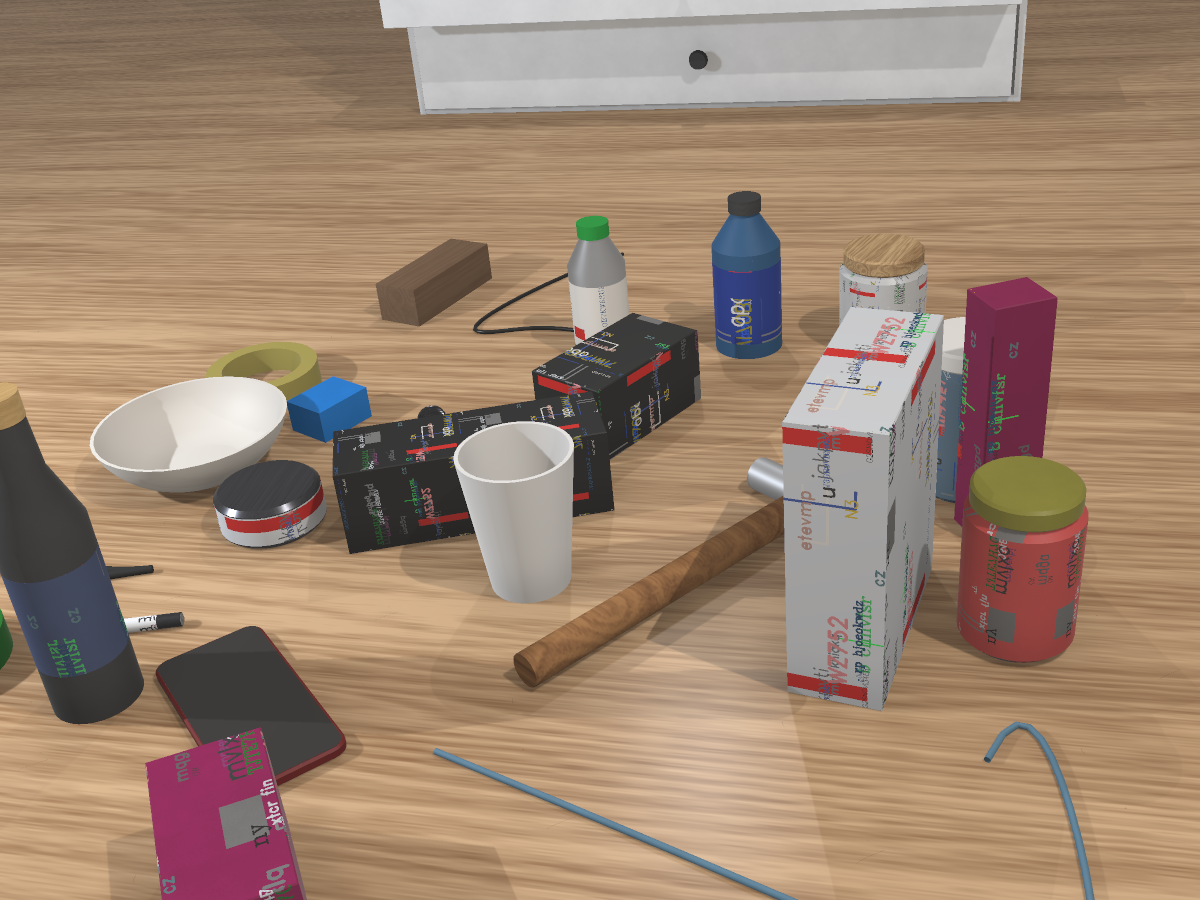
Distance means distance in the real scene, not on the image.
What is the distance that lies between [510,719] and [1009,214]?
0.951 meters

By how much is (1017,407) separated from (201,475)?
0.635 metres

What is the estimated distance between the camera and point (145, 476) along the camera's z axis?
3.507 ft

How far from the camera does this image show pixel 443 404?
122.1 centimetres

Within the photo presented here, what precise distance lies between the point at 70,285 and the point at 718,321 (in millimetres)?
809

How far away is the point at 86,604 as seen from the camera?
0.837 meters

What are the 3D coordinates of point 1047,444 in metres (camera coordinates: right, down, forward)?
(0.362, -0.004, 1.069)

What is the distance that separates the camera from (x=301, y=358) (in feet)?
4.192

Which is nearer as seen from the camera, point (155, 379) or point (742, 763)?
point (742, 763)

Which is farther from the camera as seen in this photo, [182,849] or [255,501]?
[255,501]

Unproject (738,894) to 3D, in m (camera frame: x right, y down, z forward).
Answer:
(0.074, 0.237, 0.705)

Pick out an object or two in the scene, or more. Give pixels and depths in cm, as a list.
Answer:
- box [1004,376]: 89.0 cm
- bottle [747,281]: 120.7 cm

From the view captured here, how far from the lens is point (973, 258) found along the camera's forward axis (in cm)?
140.4

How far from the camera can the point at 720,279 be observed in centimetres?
122.0

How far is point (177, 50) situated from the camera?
263.5 cm

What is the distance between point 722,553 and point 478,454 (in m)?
0.188

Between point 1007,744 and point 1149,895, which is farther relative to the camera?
point 1007,744

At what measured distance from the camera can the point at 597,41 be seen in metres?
1.944
